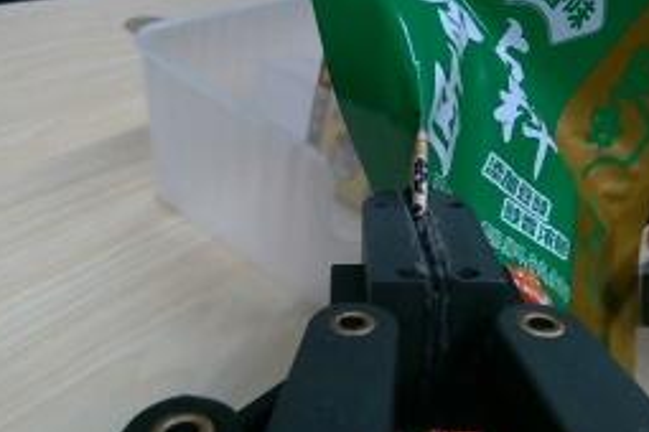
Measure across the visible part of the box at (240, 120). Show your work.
Physical span ≈ 14.5 cm
Endpoints: (216, 11), (276, 276)
Span in pixels = √((276 - 216)² + (276 - 11)²) = 272 px
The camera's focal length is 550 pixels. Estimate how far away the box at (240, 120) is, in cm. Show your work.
Distance from the camera = focal length × physical span / span in pixels = 550 × 14.5 / 272 = 29.3 cm
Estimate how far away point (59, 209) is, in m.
0.28
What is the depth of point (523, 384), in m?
0.06
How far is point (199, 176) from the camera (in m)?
0.27
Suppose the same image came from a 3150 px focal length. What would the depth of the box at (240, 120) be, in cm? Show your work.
Distance from the camera = focal length × physical span / span in pixels = 3150 × 14.5 / 272 = 167.9 cm
